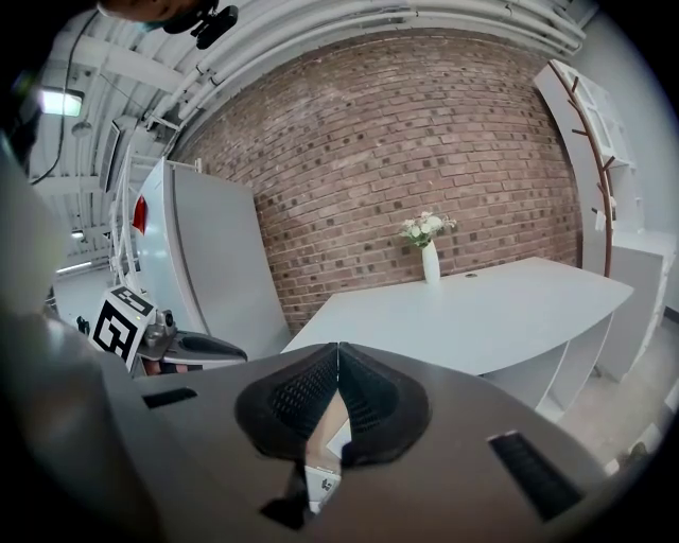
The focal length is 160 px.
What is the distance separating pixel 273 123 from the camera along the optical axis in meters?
0.79

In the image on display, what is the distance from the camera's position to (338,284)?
0.90m

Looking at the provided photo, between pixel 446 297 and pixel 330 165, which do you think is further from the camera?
pixel 330 165

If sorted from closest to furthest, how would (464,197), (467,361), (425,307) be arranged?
(467,361) < (425,307) < (464,197)

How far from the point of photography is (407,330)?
419mm

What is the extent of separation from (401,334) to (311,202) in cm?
76.8

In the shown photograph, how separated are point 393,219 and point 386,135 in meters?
0.45

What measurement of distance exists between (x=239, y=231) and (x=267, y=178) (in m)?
0.40

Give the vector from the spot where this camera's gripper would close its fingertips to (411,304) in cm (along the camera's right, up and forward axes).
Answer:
(26.5, -8.8, 45.3)

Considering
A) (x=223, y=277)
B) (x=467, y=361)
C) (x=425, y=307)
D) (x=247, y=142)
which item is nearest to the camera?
(x=467, y=361)

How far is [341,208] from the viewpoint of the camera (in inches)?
31.91

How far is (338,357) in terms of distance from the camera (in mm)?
103

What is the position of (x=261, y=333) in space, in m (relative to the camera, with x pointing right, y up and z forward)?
(-0.408, -0.342, 0.741)

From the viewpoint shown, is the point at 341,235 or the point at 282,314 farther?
the point at 282,314

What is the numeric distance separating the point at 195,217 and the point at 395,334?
821 millimetres

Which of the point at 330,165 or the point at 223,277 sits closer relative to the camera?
the point at 223,277

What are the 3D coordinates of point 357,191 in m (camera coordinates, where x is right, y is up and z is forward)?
(0.080, 0.384, 0.773)

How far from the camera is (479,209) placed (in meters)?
0.64

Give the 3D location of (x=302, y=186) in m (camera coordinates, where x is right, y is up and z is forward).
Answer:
(-0.214, 0.452, 0.834)

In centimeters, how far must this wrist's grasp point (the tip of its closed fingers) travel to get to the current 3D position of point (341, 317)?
51.6

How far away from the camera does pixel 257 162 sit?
2.858 feet

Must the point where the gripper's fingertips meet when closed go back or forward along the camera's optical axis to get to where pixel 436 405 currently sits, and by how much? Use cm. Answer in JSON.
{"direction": "back", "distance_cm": 6.5}

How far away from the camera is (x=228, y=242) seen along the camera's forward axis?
2.134 ft

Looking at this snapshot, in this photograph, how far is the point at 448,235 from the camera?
70.8 cm

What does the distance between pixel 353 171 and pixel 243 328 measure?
0.93 meters

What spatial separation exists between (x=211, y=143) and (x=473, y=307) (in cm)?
197.5

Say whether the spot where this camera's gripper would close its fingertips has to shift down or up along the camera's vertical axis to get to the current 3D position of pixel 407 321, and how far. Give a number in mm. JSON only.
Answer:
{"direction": "down", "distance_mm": 116}
